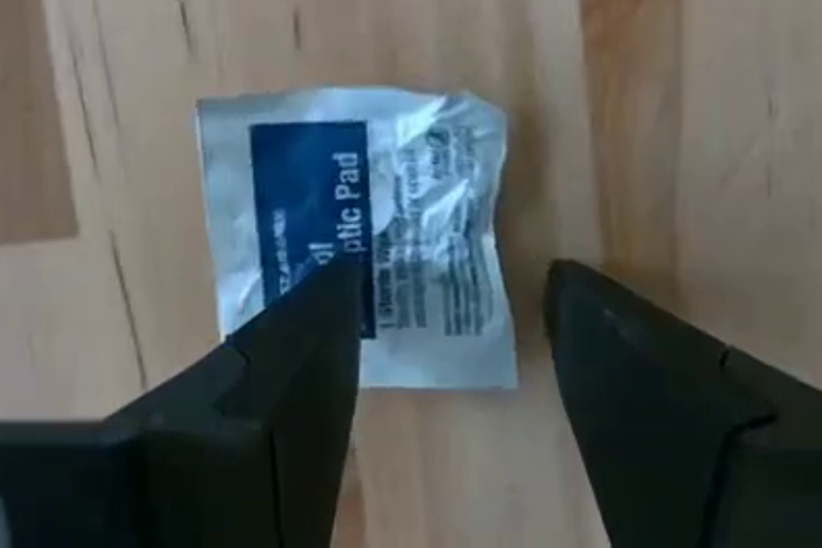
Left or right: where is the single square white packet seen at (360, 233) relative to the jaws?
=> left
